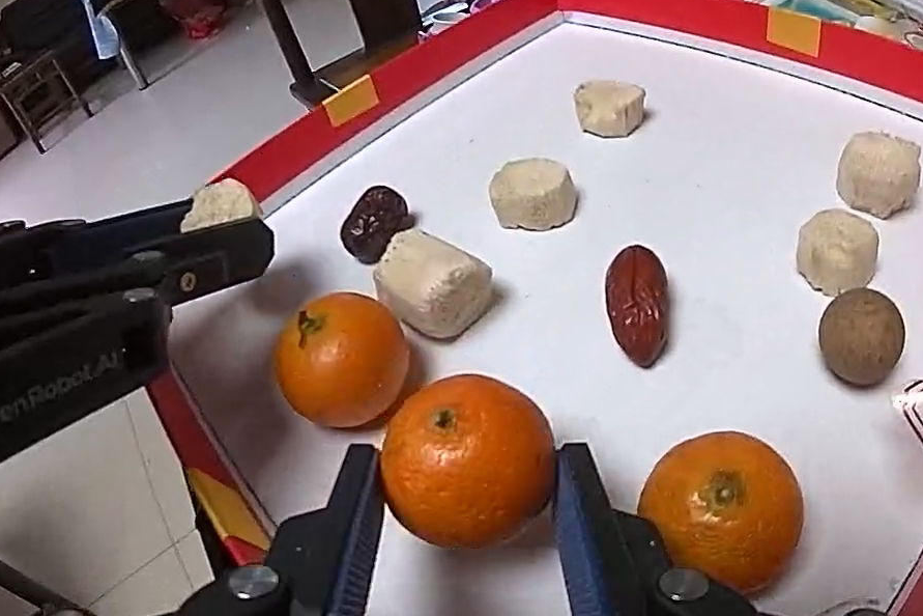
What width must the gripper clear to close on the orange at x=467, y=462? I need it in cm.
3.1 centimeters
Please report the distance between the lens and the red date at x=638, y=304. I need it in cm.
15.1 centimeters
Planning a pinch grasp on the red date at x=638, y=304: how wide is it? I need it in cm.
1.6 centimeters
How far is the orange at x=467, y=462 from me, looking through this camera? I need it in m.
0.105 meters
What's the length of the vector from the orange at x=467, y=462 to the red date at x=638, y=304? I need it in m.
0.068 meters
